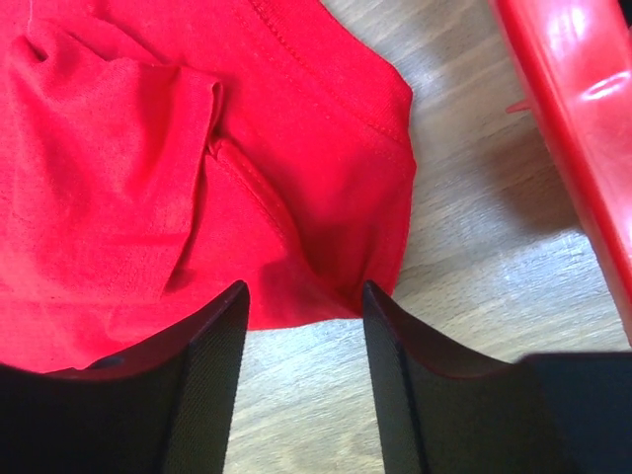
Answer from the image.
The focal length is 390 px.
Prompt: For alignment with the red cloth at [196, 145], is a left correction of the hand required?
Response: Yes.

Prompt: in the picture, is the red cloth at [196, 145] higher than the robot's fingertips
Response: Yes.

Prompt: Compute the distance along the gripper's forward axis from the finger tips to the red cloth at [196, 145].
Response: 4.3 cm.

